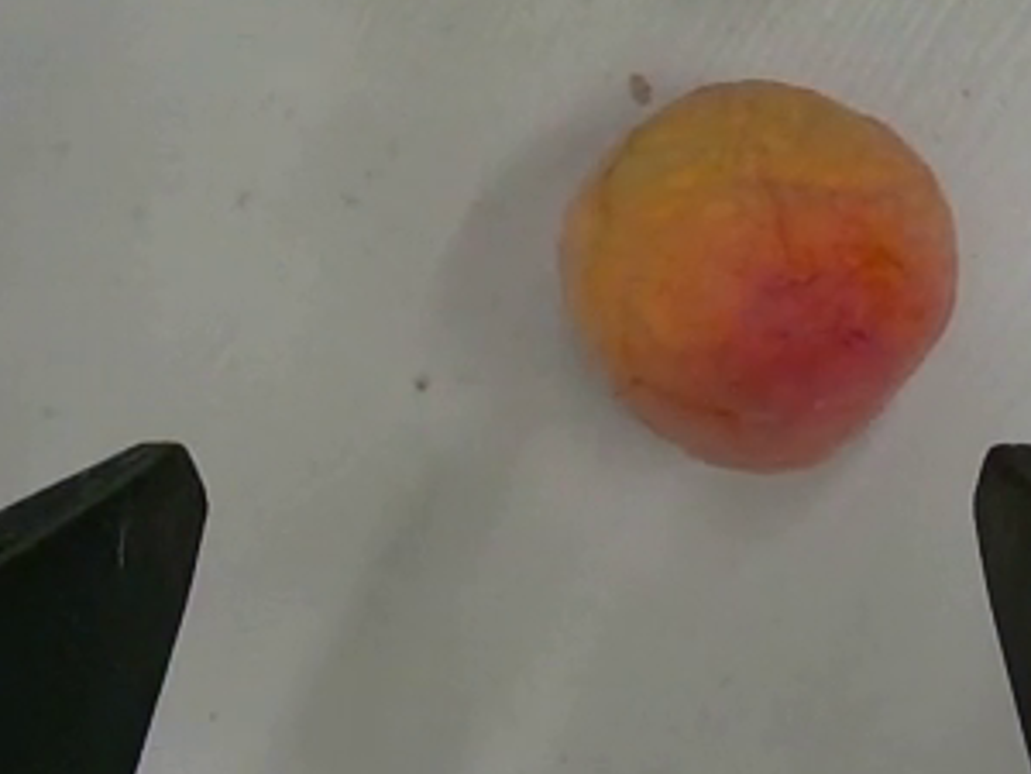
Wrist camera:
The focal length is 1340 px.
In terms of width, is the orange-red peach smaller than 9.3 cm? Yes.
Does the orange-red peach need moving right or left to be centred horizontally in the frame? left
